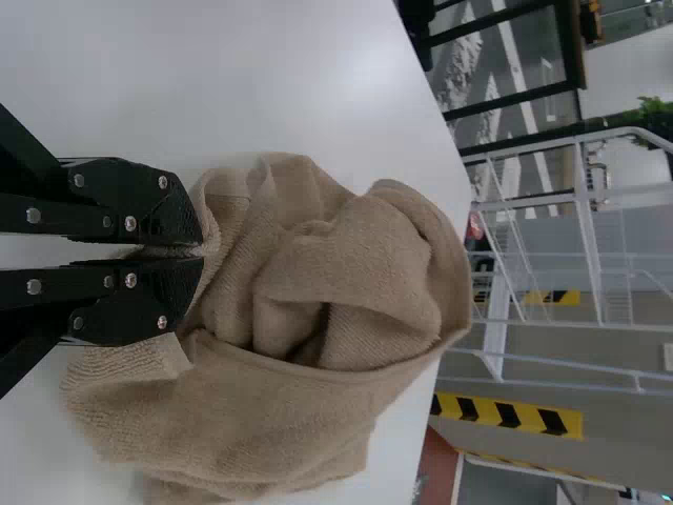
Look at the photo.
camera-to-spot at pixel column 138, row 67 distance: 9.8 in.
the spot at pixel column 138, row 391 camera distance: 8.6 in.
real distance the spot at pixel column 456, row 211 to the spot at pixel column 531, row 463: 90.2 in.
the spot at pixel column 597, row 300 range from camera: 56.8 in.
